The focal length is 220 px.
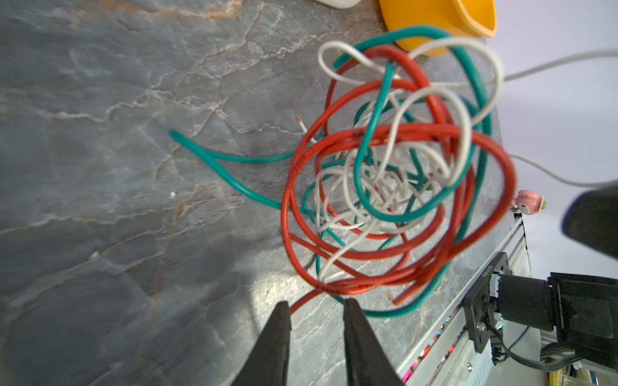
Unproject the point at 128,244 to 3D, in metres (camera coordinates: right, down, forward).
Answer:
(-0.077, 0.021, 0.091)

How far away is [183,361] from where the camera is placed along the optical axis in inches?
3.85

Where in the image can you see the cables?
[385,174]

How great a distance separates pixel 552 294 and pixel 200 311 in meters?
0.412

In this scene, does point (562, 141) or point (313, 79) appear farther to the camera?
point (562, 141)

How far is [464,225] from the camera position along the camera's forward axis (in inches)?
3.29

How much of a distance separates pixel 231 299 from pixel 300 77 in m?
0.139

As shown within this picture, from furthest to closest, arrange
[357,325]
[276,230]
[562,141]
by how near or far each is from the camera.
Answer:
1. [562,141]
2. [276,230]
3. [357,325]

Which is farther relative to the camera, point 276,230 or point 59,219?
point 276,230

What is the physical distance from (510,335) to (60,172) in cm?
59.1

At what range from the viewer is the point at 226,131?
0.119 meters

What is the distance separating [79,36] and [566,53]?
74.1 cm

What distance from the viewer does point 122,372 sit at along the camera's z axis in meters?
0.086

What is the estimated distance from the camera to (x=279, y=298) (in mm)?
129

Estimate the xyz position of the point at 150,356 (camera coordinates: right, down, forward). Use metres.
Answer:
(-0.069, 0.066, 0.091)

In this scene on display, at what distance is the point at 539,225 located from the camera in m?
0.526

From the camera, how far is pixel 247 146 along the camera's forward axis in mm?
126

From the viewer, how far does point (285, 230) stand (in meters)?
0.094
